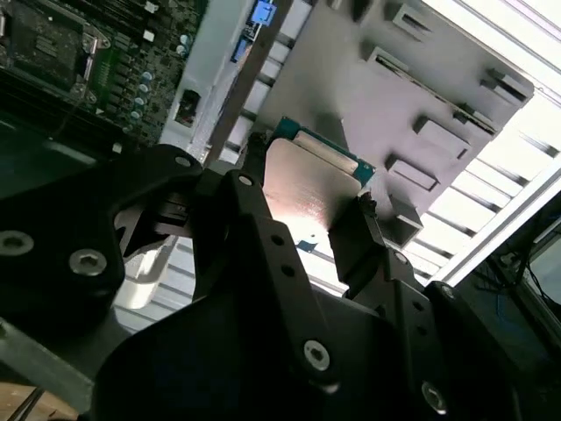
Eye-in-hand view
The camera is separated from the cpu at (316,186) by 6 inches.
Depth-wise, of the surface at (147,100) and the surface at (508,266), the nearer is the surface at (147,100).
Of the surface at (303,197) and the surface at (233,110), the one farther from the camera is the surface at (233,110).
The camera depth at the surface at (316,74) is 13 inches.
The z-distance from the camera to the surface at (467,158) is 14 inches.
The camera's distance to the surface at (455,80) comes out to 13 inches.
